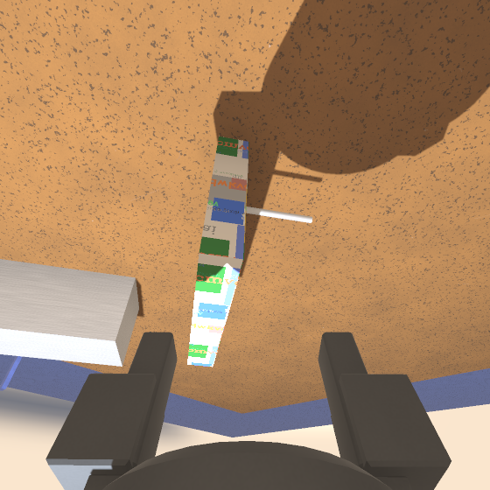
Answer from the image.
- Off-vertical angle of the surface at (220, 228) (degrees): 0°
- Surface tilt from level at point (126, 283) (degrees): 90°
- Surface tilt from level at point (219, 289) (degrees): 0°
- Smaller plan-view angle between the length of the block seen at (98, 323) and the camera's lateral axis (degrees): 12°
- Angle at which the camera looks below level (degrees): 41°
